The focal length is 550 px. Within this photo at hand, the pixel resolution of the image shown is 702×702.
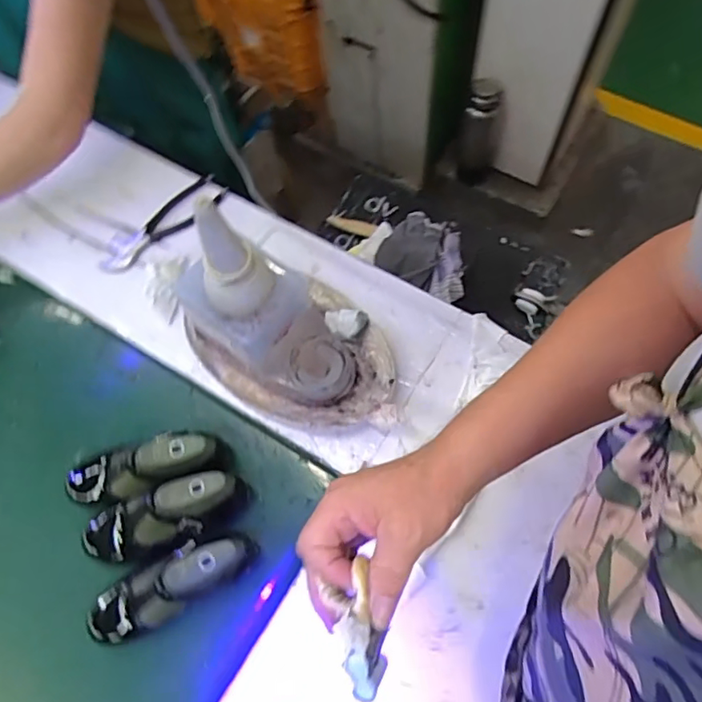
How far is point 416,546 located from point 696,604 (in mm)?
169

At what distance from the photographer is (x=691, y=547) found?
0.701ft

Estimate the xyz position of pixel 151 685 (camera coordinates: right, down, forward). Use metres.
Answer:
(-0.215, 0.360, 0.595)

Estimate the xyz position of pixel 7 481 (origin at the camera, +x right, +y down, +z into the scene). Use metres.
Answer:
(-0.453, 0.172, 0.736)

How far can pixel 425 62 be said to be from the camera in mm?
1290

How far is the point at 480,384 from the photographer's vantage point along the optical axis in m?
0.645

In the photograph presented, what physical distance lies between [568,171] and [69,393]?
137.2 cm

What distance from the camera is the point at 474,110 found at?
133.3cm

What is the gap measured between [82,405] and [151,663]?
0.344 m

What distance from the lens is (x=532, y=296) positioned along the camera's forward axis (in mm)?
804

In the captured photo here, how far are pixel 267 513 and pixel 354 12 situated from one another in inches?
44.77

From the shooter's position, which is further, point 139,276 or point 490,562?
point 139,276

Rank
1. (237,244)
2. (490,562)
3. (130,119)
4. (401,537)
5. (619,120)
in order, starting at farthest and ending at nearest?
(619,120), (130,119), (490,562), (237,244), (401,537)

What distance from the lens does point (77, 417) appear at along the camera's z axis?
2.487 feet

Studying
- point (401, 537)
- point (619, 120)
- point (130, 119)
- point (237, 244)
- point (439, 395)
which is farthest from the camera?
point (619, 120)

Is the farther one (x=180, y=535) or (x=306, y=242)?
(x=306, y=242)

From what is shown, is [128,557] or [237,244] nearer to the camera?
[237,244]

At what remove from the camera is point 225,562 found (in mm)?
582

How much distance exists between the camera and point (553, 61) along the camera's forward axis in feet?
4.092

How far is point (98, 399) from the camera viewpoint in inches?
29.92

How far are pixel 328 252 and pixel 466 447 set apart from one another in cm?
42.8

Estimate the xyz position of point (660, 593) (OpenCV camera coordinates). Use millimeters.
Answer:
(125, 98, 220)

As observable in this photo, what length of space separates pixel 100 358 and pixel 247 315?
29.9cm
